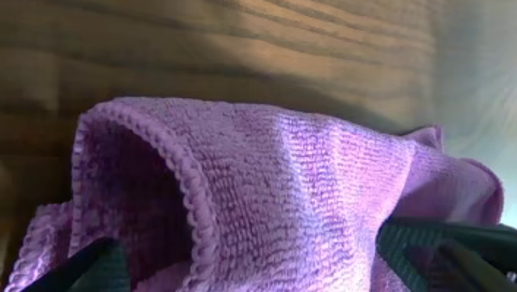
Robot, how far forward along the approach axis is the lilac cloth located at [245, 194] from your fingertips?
0.014 m.

